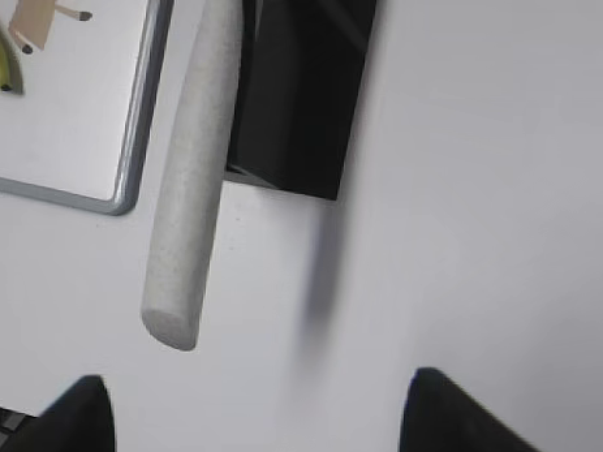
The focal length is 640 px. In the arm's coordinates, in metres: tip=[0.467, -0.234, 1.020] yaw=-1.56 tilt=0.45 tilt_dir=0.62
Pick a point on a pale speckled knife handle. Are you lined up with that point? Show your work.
Pale speckled knife handle: at (194, 169)
Going straight down, the gripper lands at: (365, 307)
Error right in the picture ~ -0.043 m
Error up in the picture ~ 0.058 m
Picture right, in the arm's axes = (cos(yaw), sin(yaw)) = (cos(-1.56), sin(-1.56)) = (0.011, -1.000)
Picture up, in the arm's axes = (-sin(yaw), cos(yaw)) = (1.000, 0.011)
Move = error right * picture right + error up * picture up = -0.043 * (0.011, -1.000) + 0.058 * (1.000, 0.011) = (0.058, 0.044) m
Target = tip + move = (0.467, -0.234) + (0.058, 0.044) = (0.525, -0.190) m
Length of the move = sqrt(0.058**2 + 0.044**2) = 0.073 m
Lined up (within 0.02 m)? 0.073 >= 0.02, so no
